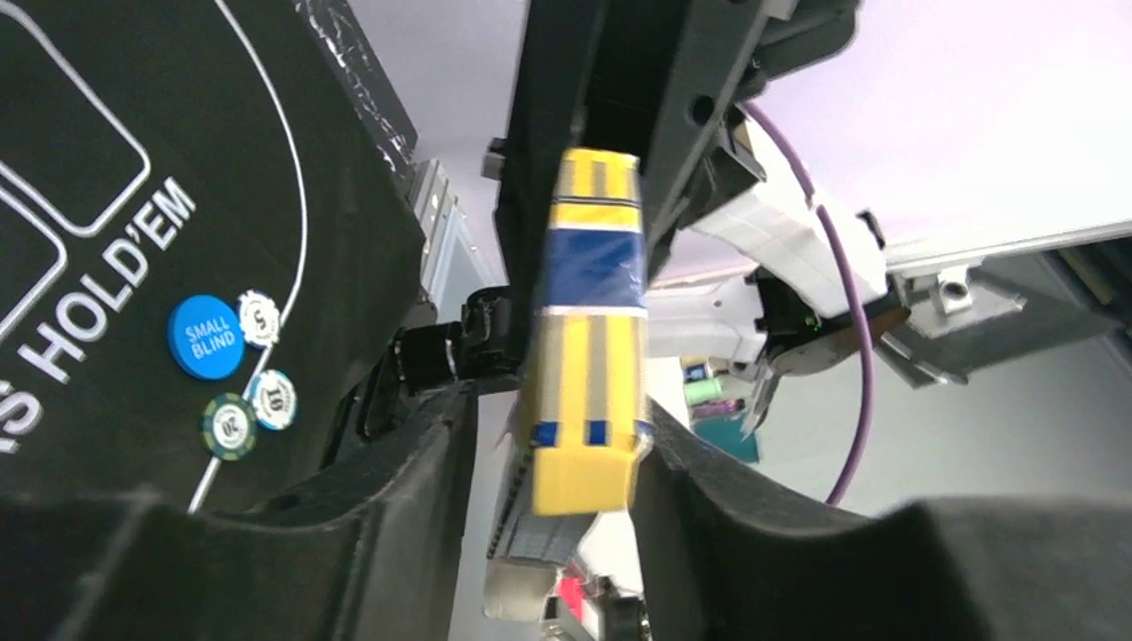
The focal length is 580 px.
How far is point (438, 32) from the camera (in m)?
0.624
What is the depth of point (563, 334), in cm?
11.3
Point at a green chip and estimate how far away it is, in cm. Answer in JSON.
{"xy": [230, 428], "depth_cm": 34.6}
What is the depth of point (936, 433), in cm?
272.7
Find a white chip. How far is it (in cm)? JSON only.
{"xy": [256, 306], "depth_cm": 38.6}
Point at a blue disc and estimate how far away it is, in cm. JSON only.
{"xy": [206, 339], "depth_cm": 33.9}
